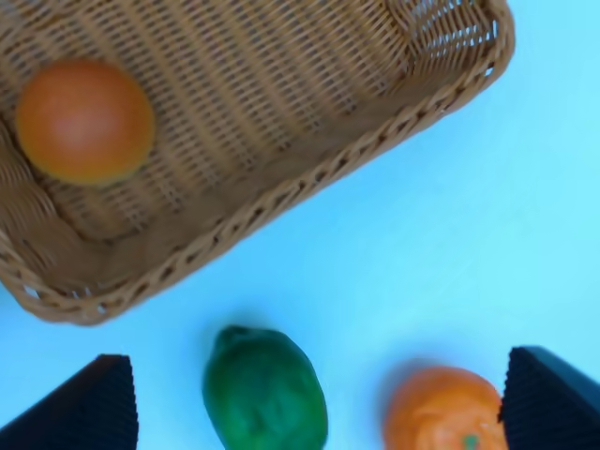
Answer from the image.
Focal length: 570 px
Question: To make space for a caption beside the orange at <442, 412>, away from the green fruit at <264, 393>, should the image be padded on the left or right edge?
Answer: Right.

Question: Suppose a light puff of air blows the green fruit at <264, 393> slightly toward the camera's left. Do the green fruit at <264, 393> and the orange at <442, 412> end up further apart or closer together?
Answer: Further apart.

